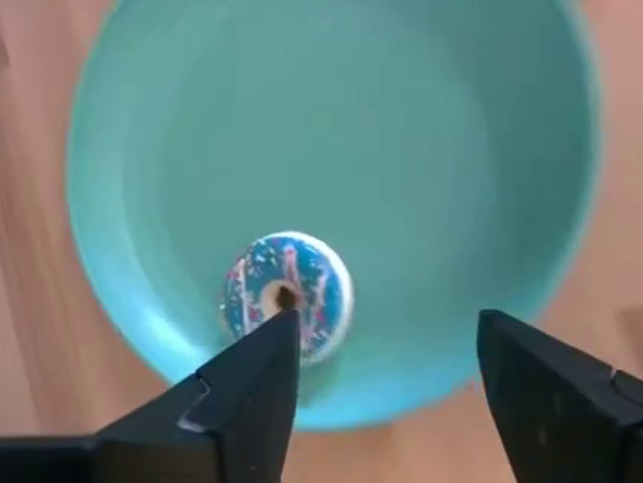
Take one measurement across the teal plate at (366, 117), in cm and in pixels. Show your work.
Real size ≈ 19.4 cm
Opposite edges: (70, 208), (587, 208)
Apparent size = 587 − 70 = 517 px
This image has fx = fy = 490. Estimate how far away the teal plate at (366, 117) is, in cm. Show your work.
Depth = focal length × real size / apparent size = 490 × 19.4 / 517 = 18.4 cm
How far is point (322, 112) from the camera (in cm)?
19.2
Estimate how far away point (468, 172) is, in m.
0.17
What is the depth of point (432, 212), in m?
0.18
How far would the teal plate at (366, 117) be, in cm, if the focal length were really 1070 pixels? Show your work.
Depth = focal length × real size / apparent size = 1070 × 19.4 / 517 = 40.2 cm
